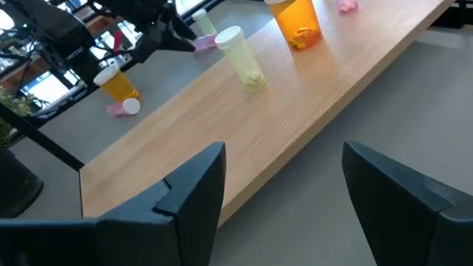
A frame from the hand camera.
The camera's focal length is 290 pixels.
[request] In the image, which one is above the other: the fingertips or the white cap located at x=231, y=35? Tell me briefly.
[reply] In the image, the white cap located at x=231, y=35 is above the fingertips.
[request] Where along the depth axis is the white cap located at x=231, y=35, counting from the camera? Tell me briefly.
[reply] Approximately 10.1 inches.
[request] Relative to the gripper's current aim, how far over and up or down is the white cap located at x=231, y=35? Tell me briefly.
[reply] Translate 1.5 inches left and 1.0 inches up.
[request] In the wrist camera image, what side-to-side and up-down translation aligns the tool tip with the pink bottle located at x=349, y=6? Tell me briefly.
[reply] Move 3.4 inches right and 1.9 inches up to align with the pink bottle located at x=349, y=6.
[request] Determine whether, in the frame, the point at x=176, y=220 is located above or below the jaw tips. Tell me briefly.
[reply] In the frame, the point at x=176, y=220 is below the jaw tips.
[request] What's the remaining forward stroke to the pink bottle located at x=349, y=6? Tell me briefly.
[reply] 9.6 inches forward.
